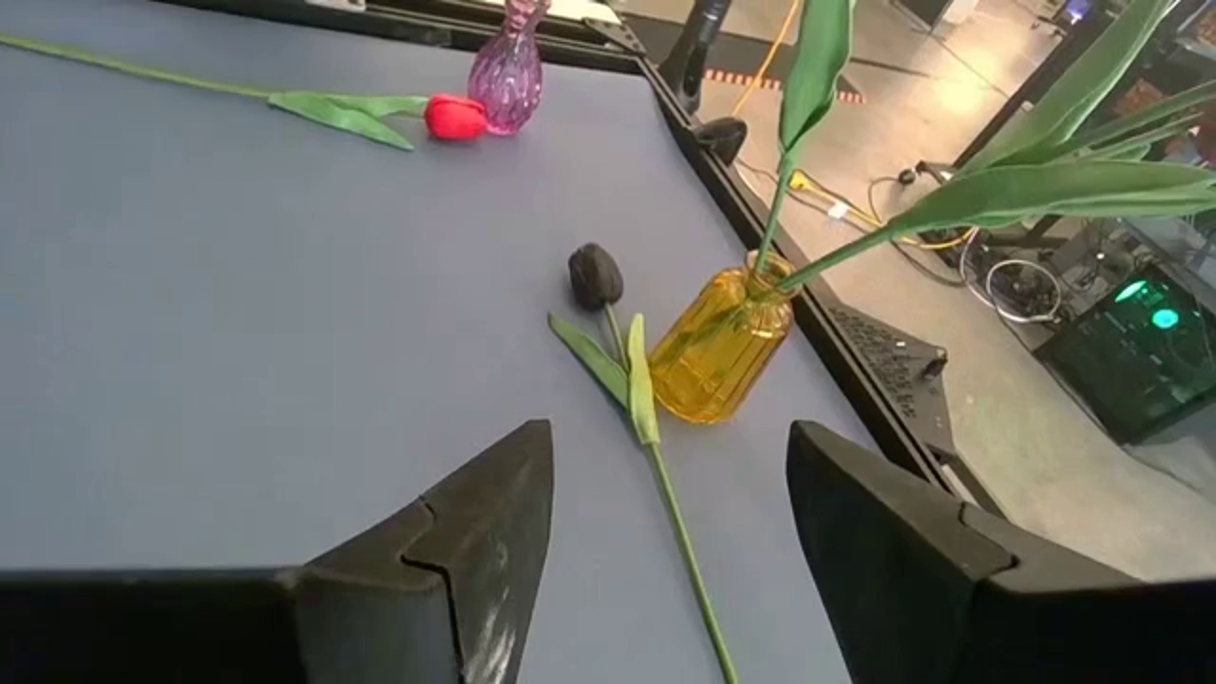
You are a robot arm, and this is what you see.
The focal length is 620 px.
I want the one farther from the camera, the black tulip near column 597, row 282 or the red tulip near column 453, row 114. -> red tulip
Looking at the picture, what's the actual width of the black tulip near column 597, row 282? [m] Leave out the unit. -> 0.034
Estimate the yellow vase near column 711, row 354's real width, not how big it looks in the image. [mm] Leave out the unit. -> 57
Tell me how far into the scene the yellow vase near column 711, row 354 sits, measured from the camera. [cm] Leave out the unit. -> 37.3
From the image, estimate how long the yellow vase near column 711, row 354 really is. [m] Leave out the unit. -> 0.117
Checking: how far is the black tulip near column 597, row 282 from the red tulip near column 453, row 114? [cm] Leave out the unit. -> 19.5
